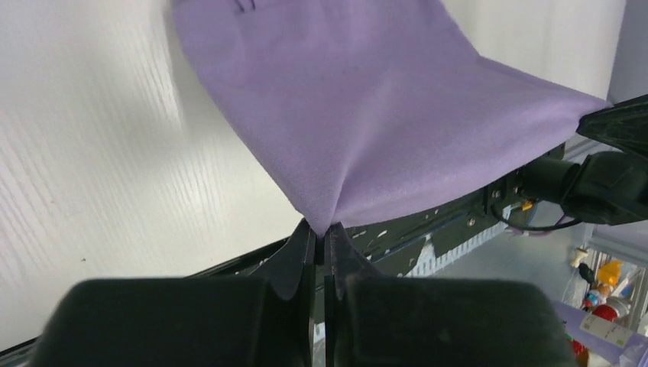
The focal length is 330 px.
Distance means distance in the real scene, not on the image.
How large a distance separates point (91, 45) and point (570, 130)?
0.313 metres

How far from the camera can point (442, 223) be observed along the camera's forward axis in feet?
1.420

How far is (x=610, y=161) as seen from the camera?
0.397 metres

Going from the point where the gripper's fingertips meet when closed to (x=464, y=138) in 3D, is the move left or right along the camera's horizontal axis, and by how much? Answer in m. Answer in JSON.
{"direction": "right", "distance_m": 0.078}

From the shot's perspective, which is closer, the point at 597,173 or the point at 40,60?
the point at 40,60

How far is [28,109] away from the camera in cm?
19.5

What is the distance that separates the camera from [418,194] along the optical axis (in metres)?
0.156

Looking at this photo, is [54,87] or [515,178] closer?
[54,87]

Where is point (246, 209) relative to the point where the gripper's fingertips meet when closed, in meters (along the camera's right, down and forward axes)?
(-0.064, 0.004, 0.136)

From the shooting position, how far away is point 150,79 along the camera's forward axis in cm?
22.3

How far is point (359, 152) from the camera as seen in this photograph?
160mm

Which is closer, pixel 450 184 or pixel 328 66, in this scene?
pixel 450 184

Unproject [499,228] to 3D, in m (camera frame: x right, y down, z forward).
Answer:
(0.273, 0.070, 0.511)

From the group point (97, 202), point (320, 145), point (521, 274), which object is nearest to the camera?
point (320, 145)

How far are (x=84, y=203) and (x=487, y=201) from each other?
457 millimetres

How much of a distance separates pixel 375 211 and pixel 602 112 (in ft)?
0.613

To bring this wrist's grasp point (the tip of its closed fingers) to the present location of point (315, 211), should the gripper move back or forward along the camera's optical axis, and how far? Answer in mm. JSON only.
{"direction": "back", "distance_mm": 22}

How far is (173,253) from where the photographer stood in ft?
0.861

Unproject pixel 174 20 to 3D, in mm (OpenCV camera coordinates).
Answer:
(-99, -109, 217)

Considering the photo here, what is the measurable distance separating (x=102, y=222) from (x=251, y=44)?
6.39 inches

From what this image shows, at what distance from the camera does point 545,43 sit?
450mm

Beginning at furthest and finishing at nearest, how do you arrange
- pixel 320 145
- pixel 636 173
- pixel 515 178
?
1. pixel 515 178
2. pixel 636 173
3. pixel 320 145

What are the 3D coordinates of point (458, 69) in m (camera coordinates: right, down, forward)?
(0.096, -0.081, 0.234)

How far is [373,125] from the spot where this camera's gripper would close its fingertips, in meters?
0.065

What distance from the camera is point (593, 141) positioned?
60.3 centimetres

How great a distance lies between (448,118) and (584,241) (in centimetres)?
74.5

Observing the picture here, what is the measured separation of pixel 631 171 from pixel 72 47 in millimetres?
546
